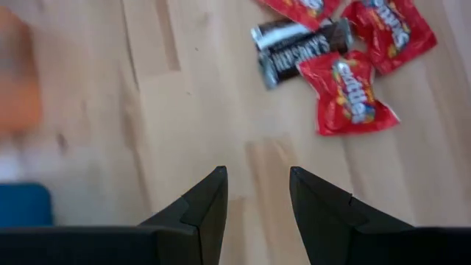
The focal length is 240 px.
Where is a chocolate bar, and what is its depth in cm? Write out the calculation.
Pixel: (280, 57)
Edge pixels: (261, 71), (350, 28)
Apparent size = sqrt((350 - 261)**2 + (71 - 28)**2) = 99 px
True size ~ 8.6 cm
Depth = focal length * true size / apparent size = 240 * 8.6 / 99 = 20.8 cm
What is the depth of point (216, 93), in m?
0.223
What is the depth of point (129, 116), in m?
0.225
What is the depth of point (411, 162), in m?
0.212
